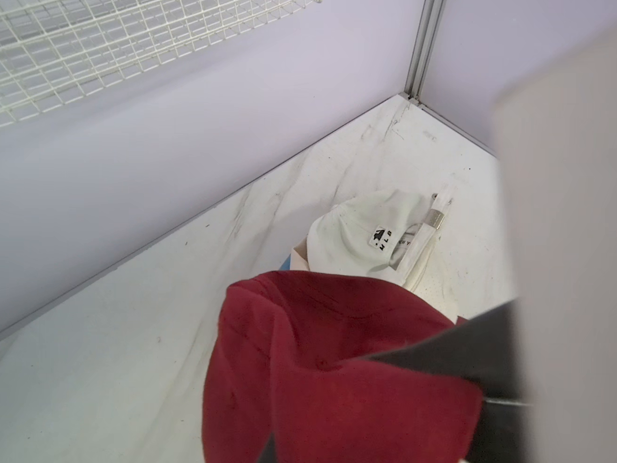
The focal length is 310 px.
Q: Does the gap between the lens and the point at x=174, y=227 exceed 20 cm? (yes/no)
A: yes
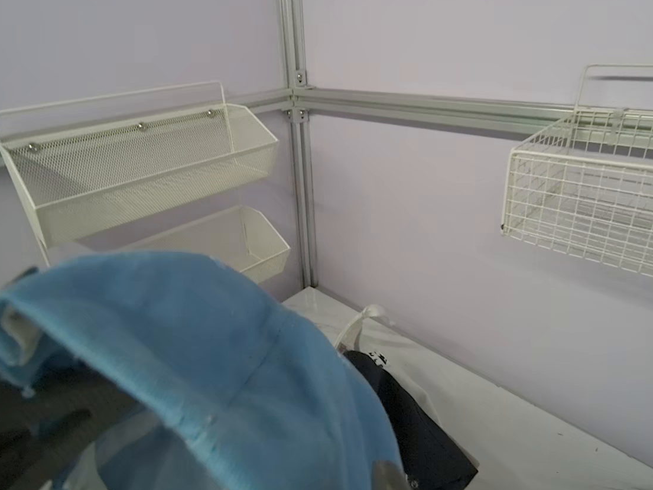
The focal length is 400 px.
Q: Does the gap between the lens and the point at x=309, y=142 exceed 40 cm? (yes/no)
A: yes
